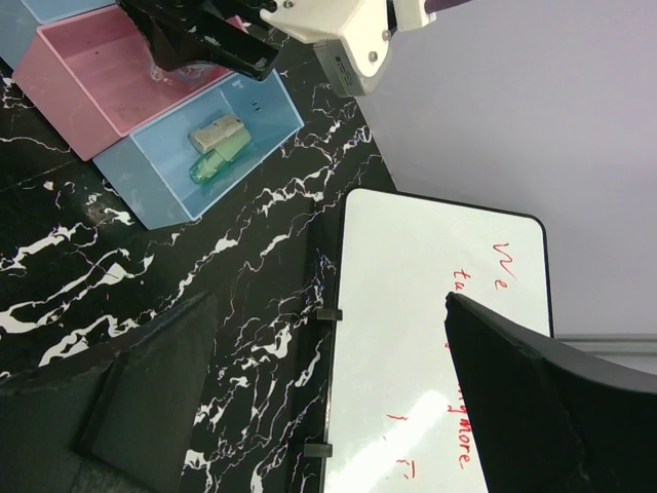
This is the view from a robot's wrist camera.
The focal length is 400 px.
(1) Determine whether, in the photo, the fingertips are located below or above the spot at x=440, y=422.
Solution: The fingertips appear above the spot at x=440, y=422 in the photo.
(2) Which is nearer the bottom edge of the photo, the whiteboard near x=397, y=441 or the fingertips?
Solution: The whiteboard near x=397, y=441 is closer to the bottom edge than the fingertips.
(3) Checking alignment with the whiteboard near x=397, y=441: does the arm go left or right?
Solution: My answer: right.
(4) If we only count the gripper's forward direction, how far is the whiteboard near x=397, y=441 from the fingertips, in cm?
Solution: Something like 4.4 cm.
